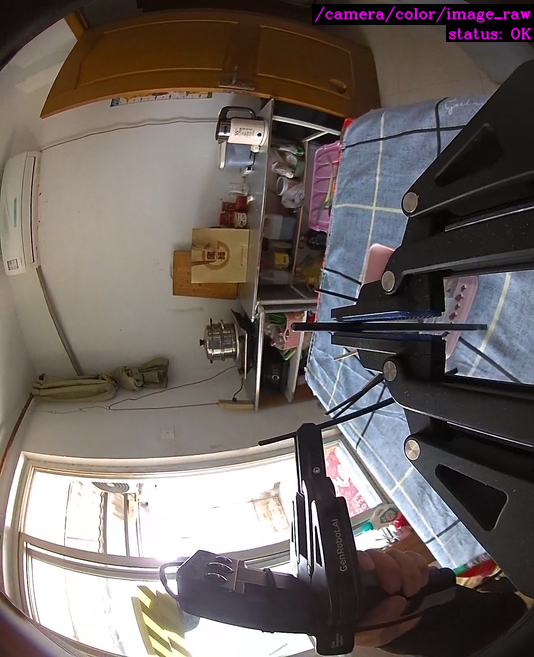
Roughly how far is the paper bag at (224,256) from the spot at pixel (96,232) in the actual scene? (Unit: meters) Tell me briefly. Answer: Around 0.9 meters.
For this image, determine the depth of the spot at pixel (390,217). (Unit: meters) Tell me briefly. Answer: 0.4 meters.
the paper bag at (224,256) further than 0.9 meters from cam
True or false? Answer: True
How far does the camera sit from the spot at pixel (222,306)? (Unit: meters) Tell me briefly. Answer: 1.7 meters or so.
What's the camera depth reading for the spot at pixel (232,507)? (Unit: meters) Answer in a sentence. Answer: That's 3.2 meters.
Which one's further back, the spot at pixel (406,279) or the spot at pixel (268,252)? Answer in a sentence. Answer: The spot at pixel (268,252) is the more distant one.
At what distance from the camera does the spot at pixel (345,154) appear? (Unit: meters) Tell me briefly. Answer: About 0.5 meters from the camera.
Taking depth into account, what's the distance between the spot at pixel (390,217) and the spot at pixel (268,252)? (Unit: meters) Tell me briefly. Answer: Roughly 1.2 meters.
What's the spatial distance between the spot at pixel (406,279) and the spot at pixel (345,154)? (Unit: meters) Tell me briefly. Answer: approx 0.6 meters
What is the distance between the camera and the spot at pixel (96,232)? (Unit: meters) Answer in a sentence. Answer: I'd say 1.2 meters.
